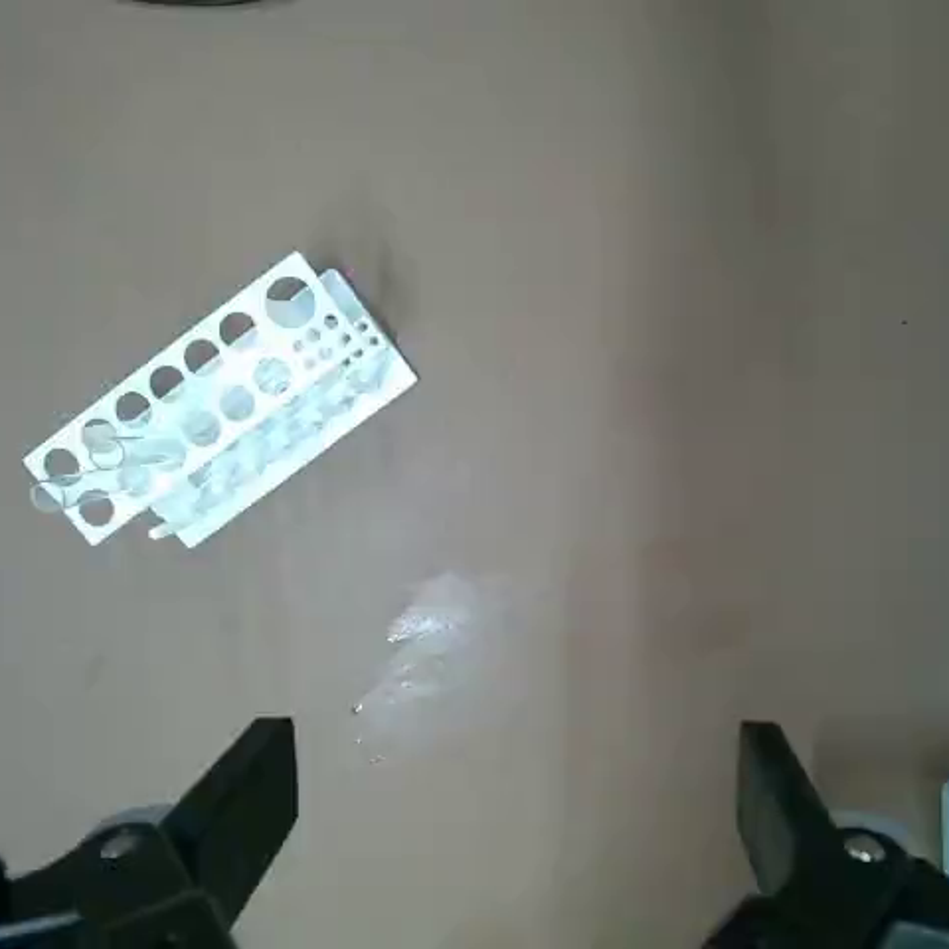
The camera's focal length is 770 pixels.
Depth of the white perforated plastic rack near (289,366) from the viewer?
About 471mm
